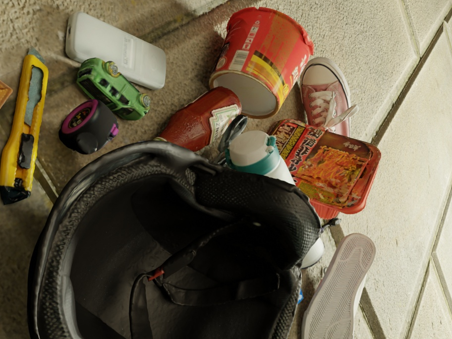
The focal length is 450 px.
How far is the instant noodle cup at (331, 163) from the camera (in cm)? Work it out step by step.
Opposite edges: (268, 132), (378, 166)
Physical size across the line of sight ≈ 18.5 cm
Size in the image = √((378 - 268)² + (166 - 132)²) = 115 px
Distance from the camera = focal length · physical size / size in the image = 450 · 18.5 / 115 = 72.4 cm
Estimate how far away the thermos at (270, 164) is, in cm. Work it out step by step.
Opposite edges: (238, 135), (323, 254)
Physical size across the line of sight ≈ 20.6 cm
Size in the image = √((323 - 238)² + (254 - 135)²) = 146 px
Distance from the camera = focal length · physical size / size in the image = 450 · 20.6 / 146 = 63.5 cm
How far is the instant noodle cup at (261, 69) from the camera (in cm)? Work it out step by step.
Opposite edges: (295, 21), (241, 113)
Physical size across the line of sight ≈ 15.6 cm
Size in the image = √((295 - 241)² + (113 - 21)²) = 107 px
Distance from the camera = focal length · physical size / size in the image = 450 · 15.6 / 107 = 65.6 cm
